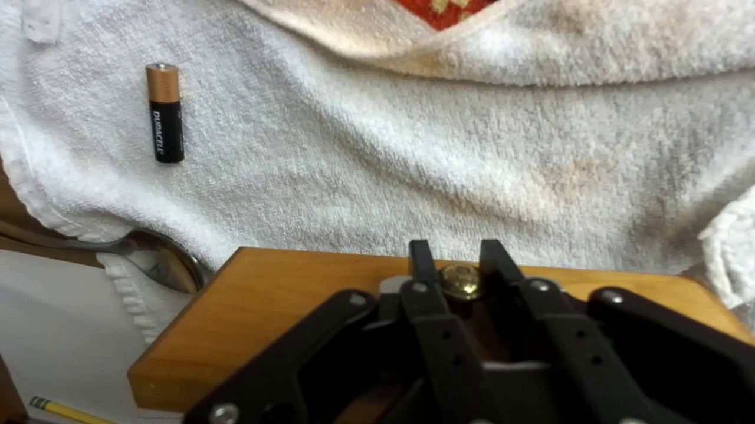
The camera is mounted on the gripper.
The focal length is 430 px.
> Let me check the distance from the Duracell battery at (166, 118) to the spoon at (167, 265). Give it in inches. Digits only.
3.8
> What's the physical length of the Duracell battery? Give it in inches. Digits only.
2.0
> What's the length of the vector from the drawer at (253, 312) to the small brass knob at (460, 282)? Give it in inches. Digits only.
3.0
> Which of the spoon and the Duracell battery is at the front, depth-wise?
Duracell battery
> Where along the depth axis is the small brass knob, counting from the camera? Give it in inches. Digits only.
5.7
